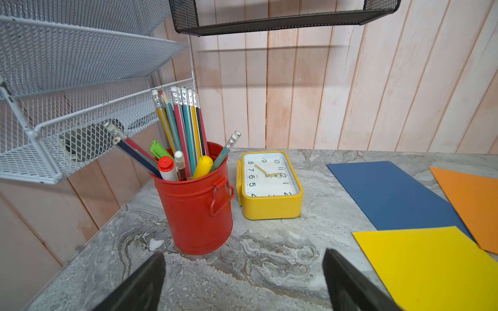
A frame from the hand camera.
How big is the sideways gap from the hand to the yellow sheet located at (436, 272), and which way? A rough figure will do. From here, 22cm right.
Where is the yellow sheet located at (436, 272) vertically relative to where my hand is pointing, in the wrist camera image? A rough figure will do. It's 11cm down.
